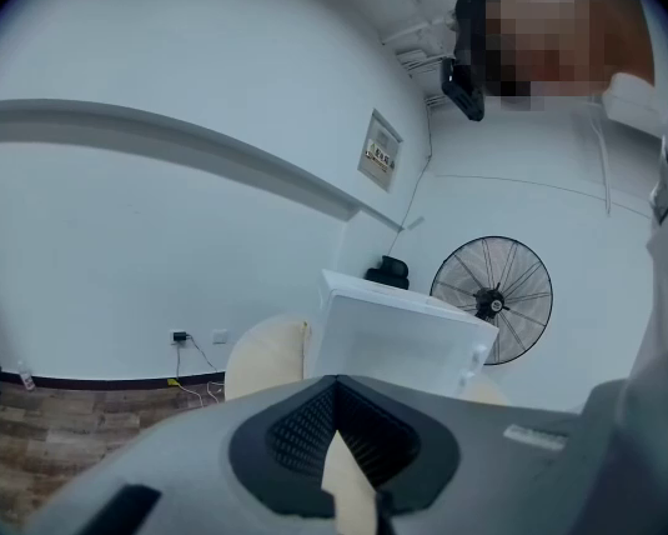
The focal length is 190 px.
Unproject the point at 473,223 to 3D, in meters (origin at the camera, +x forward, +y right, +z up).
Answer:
(1.457, 1.246, 0.418)

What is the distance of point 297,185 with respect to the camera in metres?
1.18

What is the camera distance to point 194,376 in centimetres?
95.7

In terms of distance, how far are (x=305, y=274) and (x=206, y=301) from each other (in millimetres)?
691

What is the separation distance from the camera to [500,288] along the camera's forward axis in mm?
901

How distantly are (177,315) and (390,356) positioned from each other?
1.13m

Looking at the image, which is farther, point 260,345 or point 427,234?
point 427,234

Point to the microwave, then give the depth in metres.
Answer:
(397, 333), 0.333 metres

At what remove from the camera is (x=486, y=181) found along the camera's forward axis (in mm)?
1385

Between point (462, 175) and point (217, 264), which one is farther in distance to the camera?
point (462, 175)

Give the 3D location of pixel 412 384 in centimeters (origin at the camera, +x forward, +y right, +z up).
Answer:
(36.1, 18.0, -26.2)

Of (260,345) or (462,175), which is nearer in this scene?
(260,345)

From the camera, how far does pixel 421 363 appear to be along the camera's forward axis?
35.4 cm

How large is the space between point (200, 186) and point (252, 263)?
522mm

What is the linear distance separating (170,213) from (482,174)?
2354 mm

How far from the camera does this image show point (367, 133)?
50.95 inches

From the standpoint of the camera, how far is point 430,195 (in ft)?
5.82

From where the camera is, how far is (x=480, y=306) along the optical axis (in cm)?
95.4
